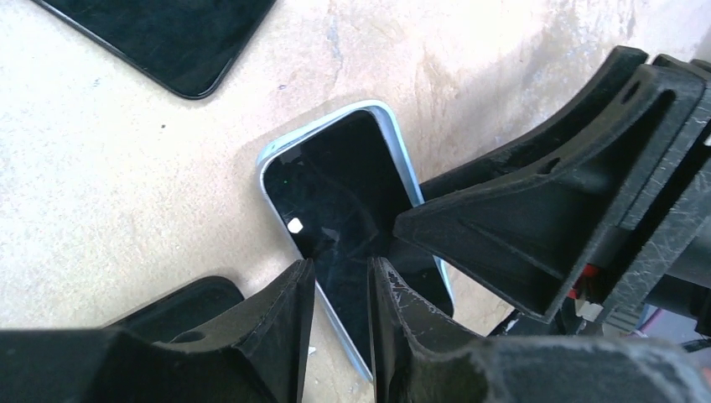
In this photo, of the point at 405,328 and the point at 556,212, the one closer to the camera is the point at 405,328.
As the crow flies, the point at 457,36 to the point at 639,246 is 14.8 cm.
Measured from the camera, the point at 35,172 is 12.9 cm away.
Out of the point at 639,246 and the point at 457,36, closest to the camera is the point at 639,246.
